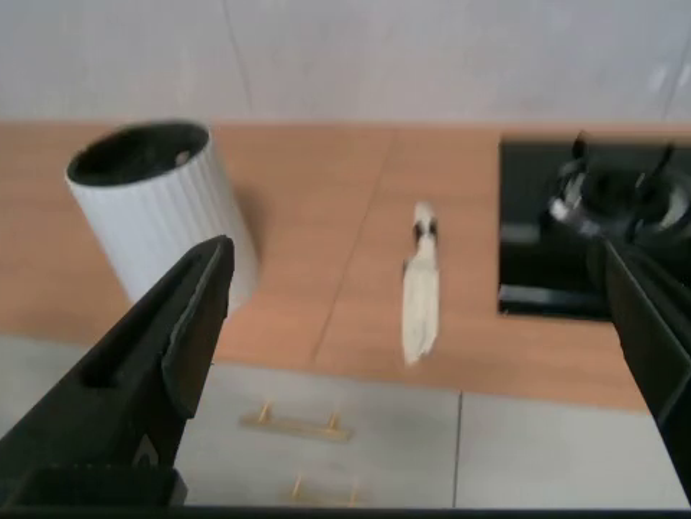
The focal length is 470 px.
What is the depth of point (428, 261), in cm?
58.8
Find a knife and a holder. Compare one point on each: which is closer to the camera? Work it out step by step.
Knife: at (422, 294), depth ≈ 55.1 cm
Holder: at (167, 202), depth ≈ 45.1 cm
Compare the depths: 45.1 < 55.1
Closer: holder
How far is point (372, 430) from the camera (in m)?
0.636
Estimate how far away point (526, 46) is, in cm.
82.9
